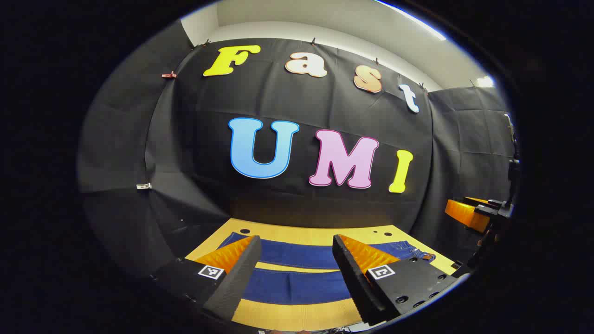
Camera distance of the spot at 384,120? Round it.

76 cm

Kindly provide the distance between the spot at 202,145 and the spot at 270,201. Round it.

52 cm

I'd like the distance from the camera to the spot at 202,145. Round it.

70 cm

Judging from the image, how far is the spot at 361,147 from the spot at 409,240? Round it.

78 cm

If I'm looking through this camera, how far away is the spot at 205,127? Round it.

68 cm

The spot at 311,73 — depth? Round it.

68 cm

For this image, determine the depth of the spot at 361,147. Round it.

76 cm

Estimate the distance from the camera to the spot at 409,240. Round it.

65 cm

